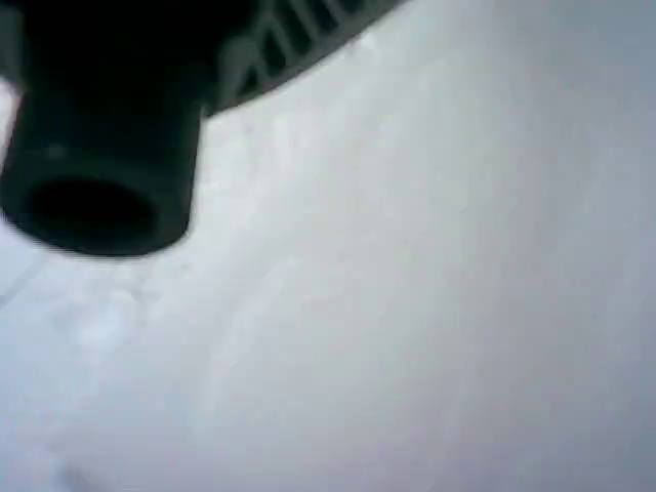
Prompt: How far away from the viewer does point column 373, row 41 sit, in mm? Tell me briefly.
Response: About 222 millimeters from the camera.

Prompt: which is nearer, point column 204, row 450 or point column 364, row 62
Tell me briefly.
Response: point column 364, row 62

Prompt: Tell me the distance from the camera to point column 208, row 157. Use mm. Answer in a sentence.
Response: I'd say 234 millimeters.

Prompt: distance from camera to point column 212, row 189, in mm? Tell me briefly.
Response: About 237 millimeters from the camera.

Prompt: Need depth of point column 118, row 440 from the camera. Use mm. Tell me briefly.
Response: About 264 millimeters from the camera.

